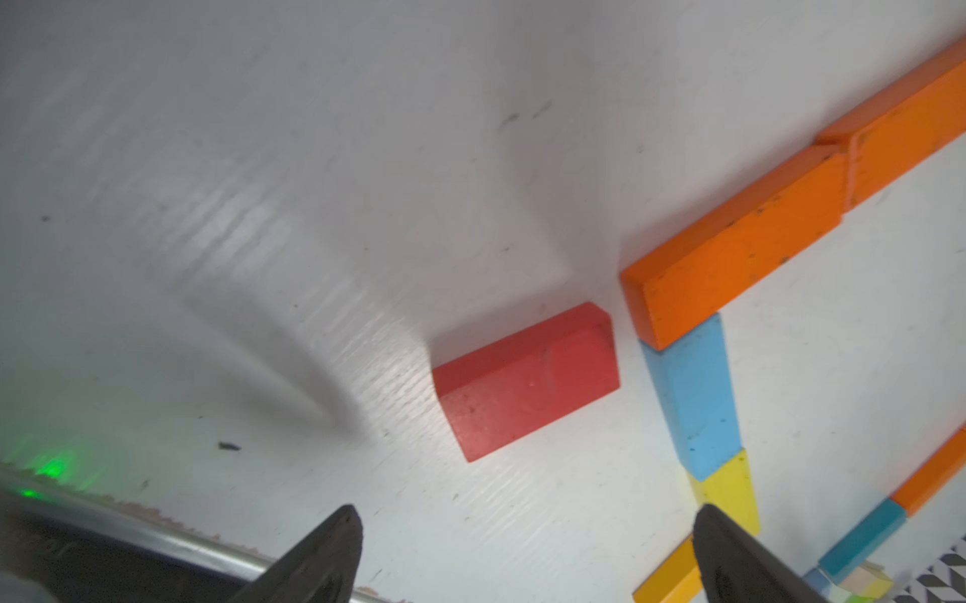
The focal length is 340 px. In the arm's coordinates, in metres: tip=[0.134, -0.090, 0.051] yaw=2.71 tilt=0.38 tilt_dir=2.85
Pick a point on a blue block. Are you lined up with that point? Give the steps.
Blue block: at (692, 396)
Going straight down, the gripper lands at: (486, 450)
Gap right in the picture ≈ 0.089 m
Gap up in the picture ≈ 0.000 m
Picture right, in the arm's axes = (cos(yaw), sin(yaw)) = (cos(2.71), sin(2.71)) = (-0.908, 0.418)
Picture up, in the arm's axes = (-sin(yaw), cos(yaw)) = (-0.418, -0.908)
Move = gap right × picture right + gap up × picture up = 0.089 × (-0.908, 0.418) + 0.000 × (-0.418, -0.908) = (-0.081, 0.037) m
New position = tip + move = (0.134, -0.090) + (-0.081, 0.037) = (0.053, -0.053) m
Length of the move = √((-0.081)² + 0.037²) = 0.089 m
Lined up (within 0.02 m)? 0.089 ≥ 0.02, so no
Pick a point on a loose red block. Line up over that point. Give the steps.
Loose red block: at (529, 381)
Going straight down, the gripper lands at: (486, 450)
Gap right in the picture ≈ 0.015 m
Gap up in the picture ≈ 0.022 m
Picture right, in the arm's axes = (cos(yaw), sin(yaw)) = (cos(2.71), sin(2.71)) = (-0.908, 0.418)
Picture up, in the arm's axes = (-sin(yaw), cos(yaw)) = (-0.418, -0.908)
Move = gap right × picture right + gap up × picture up = 0.015 × (-0.908, 0.418) + 0.022 × (-0.418, -0.908) = (-0.023, -0.014) m
New position = tip + move = (0.134, -0.090) + (-0.023, -0.014) = (0.111, -0.104) m
Length of the move = √((-0.023)² + (-0.014)²) = 0.027 m
Lined up already (within 0.02 m)? 0.027 ≥ 0.02, so no
